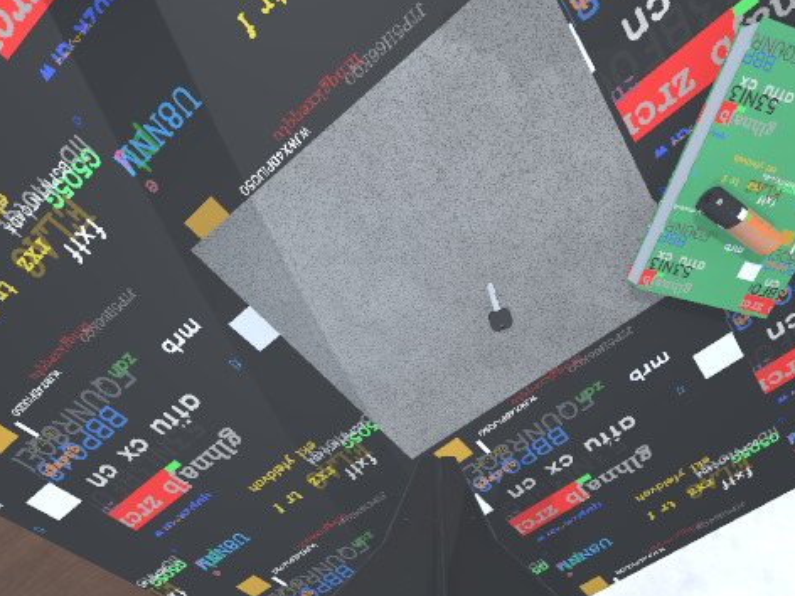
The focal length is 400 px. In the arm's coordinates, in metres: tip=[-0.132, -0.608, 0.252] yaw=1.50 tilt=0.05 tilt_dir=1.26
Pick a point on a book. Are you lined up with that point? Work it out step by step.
Book: at (772, 157)
Spot straight below the gripper: (416, 247)
Offset right in the image ≈ 0.274 m
Offset up in the image ≈ 0.063 m
Image right, in the arm's axes = (cos(yaw), sin(yaw)) = (cos(1.50), sin(1.50)) = (0.071, 0.997)
Image up, in the arm's axes = (-sin(yaw), cos(yaw)) = (-0.997, 0.071)
Move = offset right * image right + offset up * image up = 0.274 * (0.071, 0.997) + 0.063 * (-0.997, 0.071) = (-0.043, 0.278) m
Target = tip + move = (-0.132, -0.608) + (-0.043, 0.278) = (-0.175, -0.330) m
Length of the move = sqrt((-0.043)^2 + 0.278^2) = 0.281 m
Lined up (within 0.02 m)? 0.281 >= 0.02, so no
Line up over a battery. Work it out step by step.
Battery: at (738, 221)
Spot straight below the gripper: (416, 247)
Offset right in the image ≈ 0.244 m
Offset up in the image ≈ 0.019 m
Image right, in the arm's axes = (cos(yaw), sin(yaw)) = (cos(1.50), sin(1.50)) = (0.071, 0.997)
Image up, in the arm's axes = (-sin(yaw), cos(yaw)) = (-0.997, 0.071)
Move = offset right * image right + offset up * image up = 0.244 * (0.071, 0.997) + 0.019 * (-0.997, 0.071) = (-0.002, 0.245) m
Target = tip + move = (-0.132, -0.608) + (-0.002, 0.245) = (-0.134, -0.363) m
Length of the move = sqrt((-0.002)^2 + 0.245^2) = 0.245 m
Lined up already (within 0.02 m)? 0.245 >= 0.02, so no
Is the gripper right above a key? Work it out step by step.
Key: at (497, 313)
Spot straight below the gripper: (416, 247)
Offset right in the image ≈ 0.071 m
Offset up in the image ≈ -0.063 m
Image right, in the arm's axes = (cos(yaw), sin(yaw)) = (cos(1.50), sin(1.50)) = (0.071, 0.997)
Image up, in the arm's axes = (-sin(yaw), cos(yaw)) = (-0.997, 0.071)
Move = offset right * image right + offset up * image up = 0.071 * (0.071, 0.997) + (-0.063) * (-0.997, 0.071) = (0.068, 0.066) m
Target = tip + move = (-0.132, -0.608) + (0.068, 0.066) = (-0.064, -0.542) m
Length of the move = sqrt(0.068^2 + 0.066^2) = 0.095 m
Lined up (within 0.02 m)? 0.095 >= 0.02, so no
